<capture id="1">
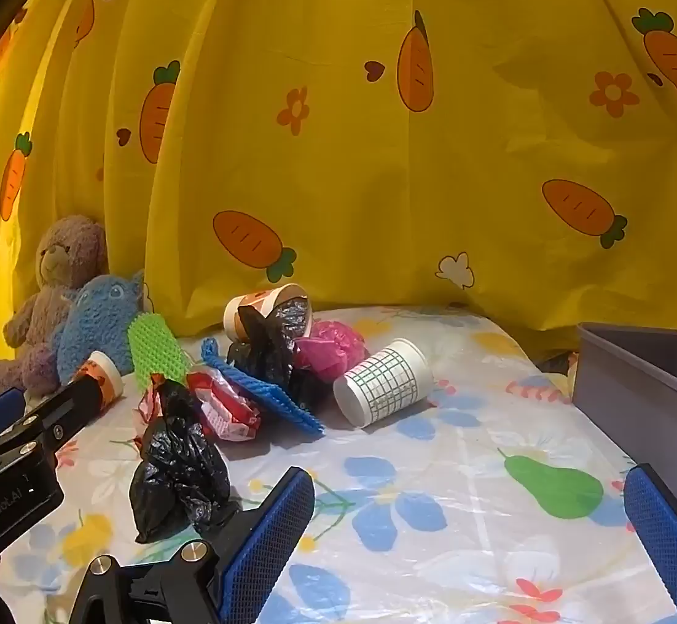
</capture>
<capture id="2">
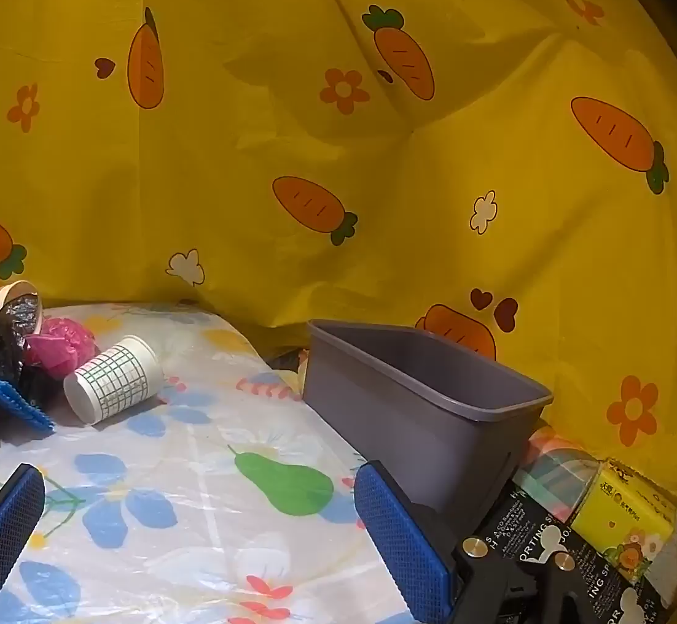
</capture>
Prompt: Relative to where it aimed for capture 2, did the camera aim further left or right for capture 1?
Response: left

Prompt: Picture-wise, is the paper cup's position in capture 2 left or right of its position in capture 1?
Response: left

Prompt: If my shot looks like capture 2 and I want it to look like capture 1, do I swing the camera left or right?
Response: left

